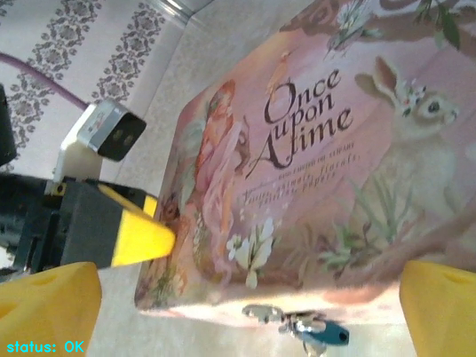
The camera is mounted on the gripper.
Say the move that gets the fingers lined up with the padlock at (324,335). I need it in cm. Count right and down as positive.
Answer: [4.1, 10.4]
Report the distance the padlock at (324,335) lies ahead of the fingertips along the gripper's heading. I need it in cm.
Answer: 5.8
